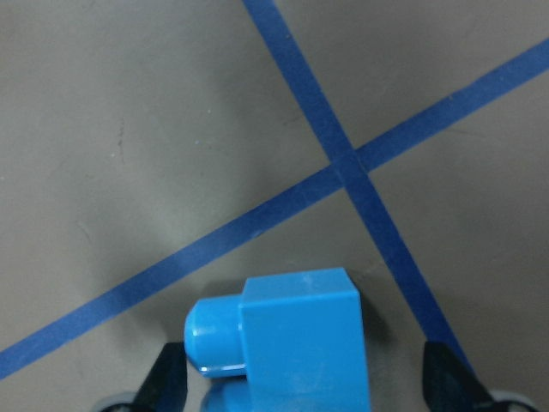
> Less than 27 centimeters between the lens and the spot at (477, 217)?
Yes
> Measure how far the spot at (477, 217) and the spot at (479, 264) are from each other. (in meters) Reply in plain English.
The actual distance between the spot at (477, 217) and the spot at (479, 264) is close to 0.018 meters.
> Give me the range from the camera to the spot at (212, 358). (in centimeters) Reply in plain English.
The spot at (212, 358) lies at roughly 13.0 centimeters from the camera.
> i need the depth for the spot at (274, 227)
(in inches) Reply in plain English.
In this image, the depth of the spot at (274, 227) is roughly 6.0 inches.
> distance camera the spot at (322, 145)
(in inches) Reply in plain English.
The spot at (322, 145) has a depth from the camera of 5.8 inches.
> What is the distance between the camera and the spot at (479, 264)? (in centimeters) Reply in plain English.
The spot at (479, 264) appears at a camera distance of 15.2 centimeters.
